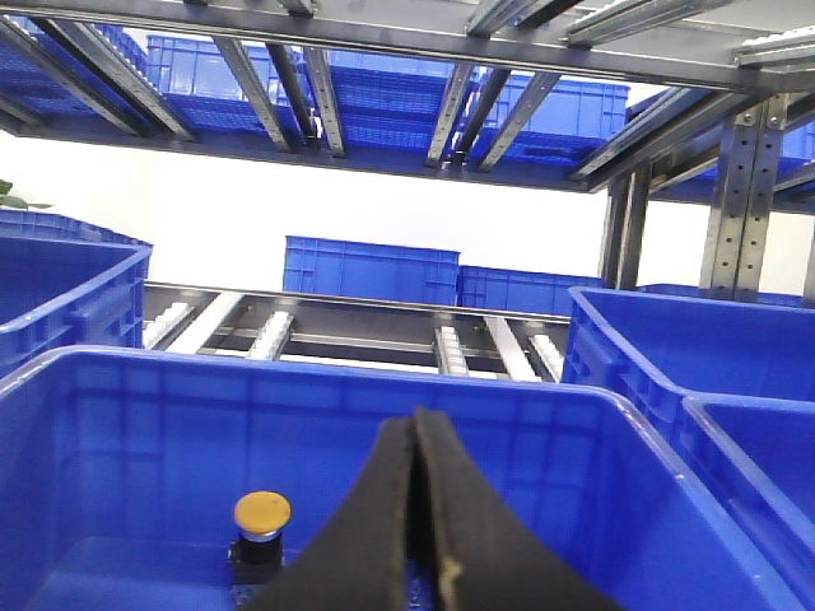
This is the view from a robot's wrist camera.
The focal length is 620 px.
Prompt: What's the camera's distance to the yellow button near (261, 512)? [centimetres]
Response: Approximately 42 cm.

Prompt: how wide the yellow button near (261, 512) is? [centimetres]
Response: Around 4 cm across.

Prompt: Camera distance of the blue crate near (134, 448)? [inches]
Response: Looks like 18 in.

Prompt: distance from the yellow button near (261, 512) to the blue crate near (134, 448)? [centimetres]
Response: The distance is about 12 cm.

